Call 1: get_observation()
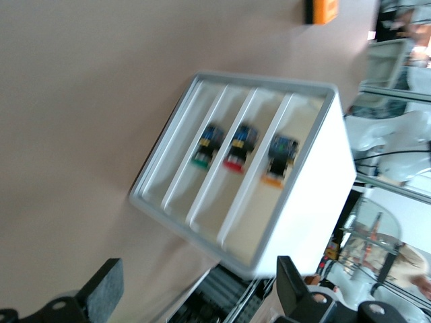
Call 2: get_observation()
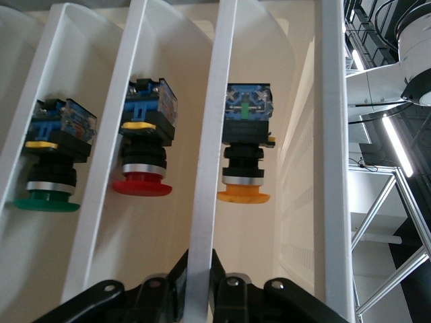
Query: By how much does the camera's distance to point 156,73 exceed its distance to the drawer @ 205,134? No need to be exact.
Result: 6 centimetres
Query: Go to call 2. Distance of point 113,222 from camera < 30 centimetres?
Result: yes
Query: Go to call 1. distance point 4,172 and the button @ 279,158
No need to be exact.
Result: 38 centimetres
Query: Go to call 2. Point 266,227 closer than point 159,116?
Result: no
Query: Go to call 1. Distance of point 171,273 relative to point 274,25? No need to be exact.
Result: 70 centimetres
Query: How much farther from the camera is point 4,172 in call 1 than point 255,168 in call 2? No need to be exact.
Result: 18 centimetres
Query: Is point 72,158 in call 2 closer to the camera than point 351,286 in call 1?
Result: yes
